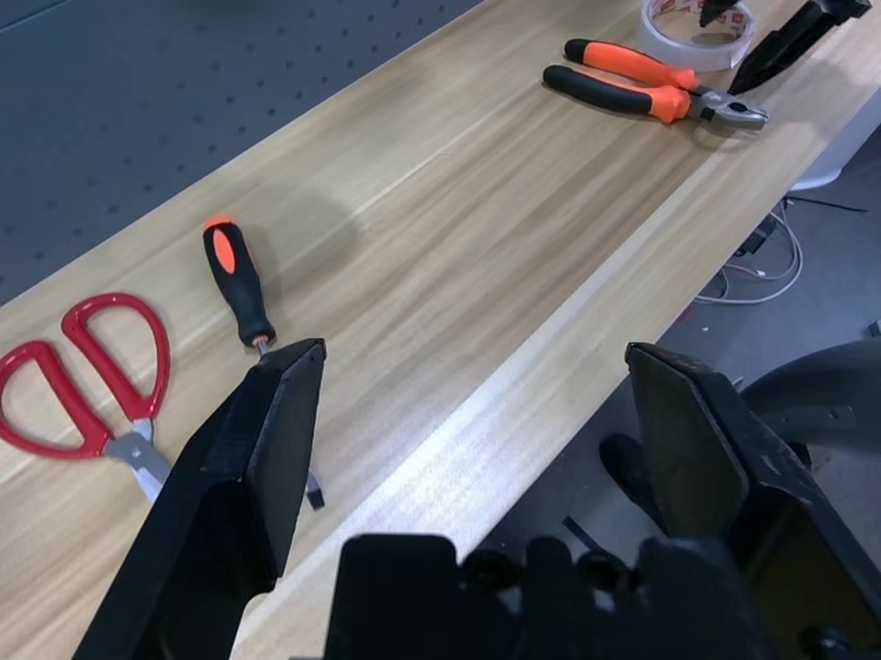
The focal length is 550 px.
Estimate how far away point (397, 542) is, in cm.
6.4
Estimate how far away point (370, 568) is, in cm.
6.2
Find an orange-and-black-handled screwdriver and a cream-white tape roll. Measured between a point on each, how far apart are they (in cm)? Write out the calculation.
Orange-and-black-handled screwdriver: pixel (234, 271), depth ~ 31.1 cm
Cream-white tape roll: pixel (693, 55), depth ~ 40.6 cm
Gap in the image plane ~ 35.2 cm
Depth gap = 40.6 - 31.1 = 9.5 cm
Total distance = sqrt(gap in the image plane**2 + depth gap**2) = sqrt(35.2**2 + 9.5**2) = 36.5 cm
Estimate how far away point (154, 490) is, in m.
0.265
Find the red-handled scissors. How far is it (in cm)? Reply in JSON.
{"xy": [130, 447], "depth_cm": 27.3}
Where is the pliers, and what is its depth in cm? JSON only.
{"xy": [675, 95], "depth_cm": 37.7}
